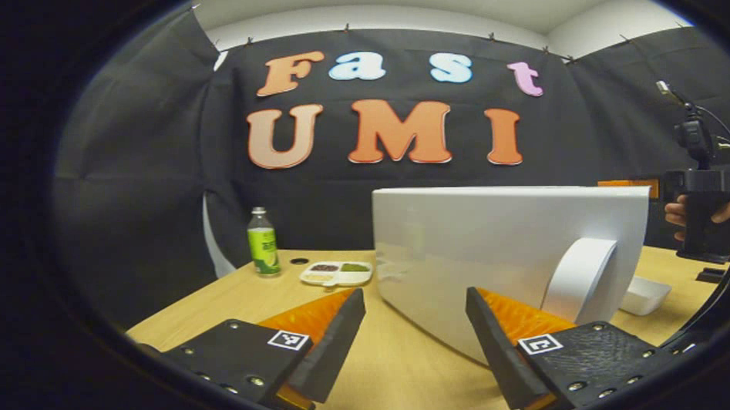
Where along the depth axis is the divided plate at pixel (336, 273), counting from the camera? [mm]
560 millimetres
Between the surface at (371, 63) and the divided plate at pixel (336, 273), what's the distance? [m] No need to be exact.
0.92 metres
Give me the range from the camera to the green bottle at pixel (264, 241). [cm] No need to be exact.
51 centimetres
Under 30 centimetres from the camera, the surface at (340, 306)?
yes
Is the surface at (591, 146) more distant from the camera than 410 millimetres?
yes
